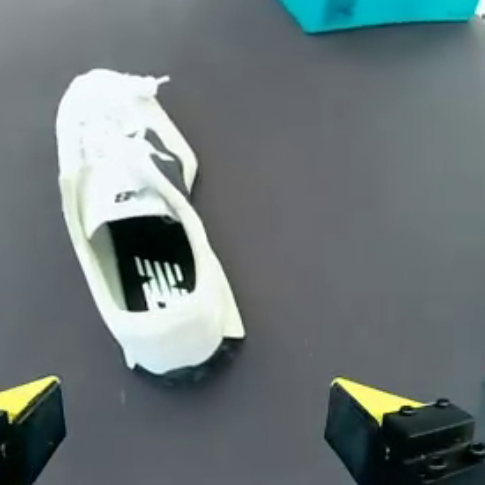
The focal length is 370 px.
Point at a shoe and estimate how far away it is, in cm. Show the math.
Location: (161, 291)
Edge pixels: (74, 244), (192, 211)
Apparent size = sqrt((192 - 74)^2 + (244 - 211)^2) = 123 px
Real size: about 7.9 cm
Depth = focal length * real size / apparent size = 370 * 7.9 / 123 = 23.8 cm
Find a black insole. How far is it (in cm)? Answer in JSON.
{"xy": [154, 247], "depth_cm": 27.1}
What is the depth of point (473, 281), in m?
0.263
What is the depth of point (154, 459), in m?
0.255
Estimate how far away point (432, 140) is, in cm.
31.1
